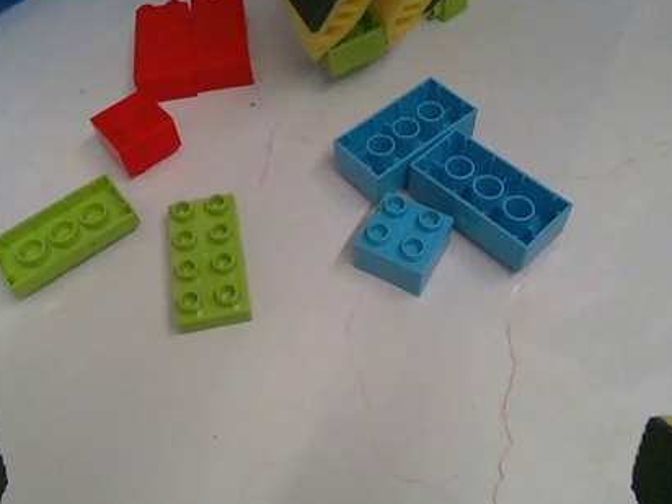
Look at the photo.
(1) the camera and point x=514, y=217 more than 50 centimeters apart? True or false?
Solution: false
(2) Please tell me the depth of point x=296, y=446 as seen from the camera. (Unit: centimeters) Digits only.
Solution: 24
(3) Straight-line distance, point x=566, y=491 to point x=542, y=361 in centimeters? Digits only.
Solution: 5
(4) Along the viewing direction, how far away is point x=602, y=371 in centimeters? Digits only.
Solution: 26
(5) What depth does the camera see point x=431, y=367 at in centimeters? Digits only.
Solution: 26
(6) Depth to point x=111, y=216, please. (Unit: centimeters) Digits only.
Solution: 29
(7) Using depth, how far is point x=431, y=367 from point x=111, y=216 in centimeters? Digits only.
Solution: 16
